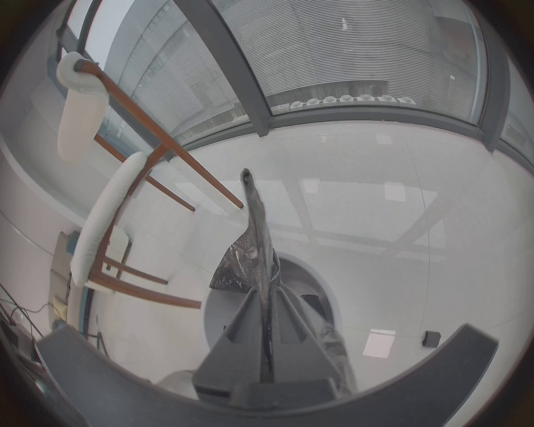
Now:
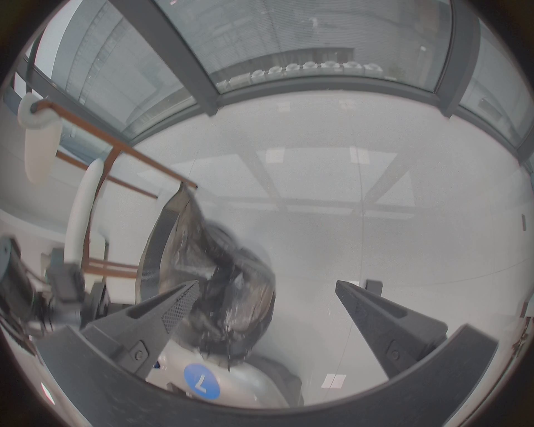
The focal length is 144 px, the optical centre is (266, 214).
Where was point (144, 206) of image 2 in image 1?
[178, 216]
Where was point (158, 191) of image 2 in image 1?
[195, 204]
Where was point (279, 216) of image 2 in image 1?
[340, 254]
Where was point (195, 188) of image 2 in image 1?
[240, 206]
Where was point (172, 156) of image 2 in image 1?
[216, 171]
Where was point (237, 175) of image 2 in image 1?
[291, 201]
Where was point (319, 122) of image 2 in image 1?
[379, 154]
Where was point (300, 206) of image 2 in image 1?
[365, 244]
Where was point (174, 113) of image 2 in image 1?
[222, 130]
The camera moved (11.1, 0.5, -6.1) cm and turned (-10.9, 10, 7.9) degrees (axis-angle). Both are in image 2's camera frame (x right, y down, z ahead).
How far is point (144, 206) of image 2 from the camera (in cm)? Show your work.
Match in image 1: (178, 216)
Lens distortion: too large to triangulate
Estimated depth ≈ 81.0 cm
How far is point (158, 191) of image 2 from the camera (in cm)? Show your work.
Match in image 1: (195, 204)
Lens distortion: too large to triangulate
Estimated depth ≈ 79.2 cm
